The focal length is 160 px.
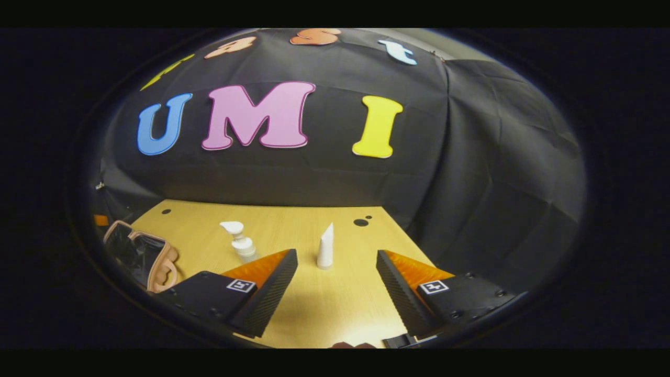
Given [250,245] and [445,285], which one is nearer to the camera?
[445,285]

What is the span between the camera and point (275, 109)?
380 millimetres

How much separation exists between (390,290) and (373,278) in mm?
274

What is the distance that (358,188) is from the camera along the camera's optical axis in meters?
0.629

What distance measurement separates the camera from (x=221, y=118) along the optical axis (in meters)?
0.334

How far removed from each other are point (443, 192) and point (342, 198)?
1.670 ft

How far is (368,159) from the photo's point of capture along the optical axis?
1.825 feet

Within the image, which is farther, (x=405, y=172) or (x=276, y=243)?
(x=405, y=172)

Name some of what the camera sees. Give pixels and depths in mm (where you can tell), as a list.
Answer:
- tube (325, 247): 325 mm
- pump bottle (242, 245): 267 mm
- suitcase (157, 262)

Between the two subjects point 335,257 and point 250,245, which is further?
point 335,257

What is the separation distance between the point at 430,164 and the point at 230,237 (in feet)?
2.831

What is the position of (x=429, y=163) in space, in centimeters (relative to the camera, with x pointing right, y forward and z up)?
(43.6, 61.5, 20.0)

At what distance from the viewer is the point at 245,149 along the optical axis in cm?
43.9

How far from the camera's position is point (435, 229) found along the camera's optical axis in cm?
68.8

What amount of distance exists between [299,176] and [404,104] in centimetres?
51.4

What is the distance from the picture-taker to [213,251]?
0.316 meters

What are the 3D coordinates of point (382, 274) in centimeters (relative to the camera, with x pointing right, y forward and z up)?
(4.2, 12.0, -7.3)

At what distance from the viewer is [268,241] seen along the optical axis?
0.410 meters
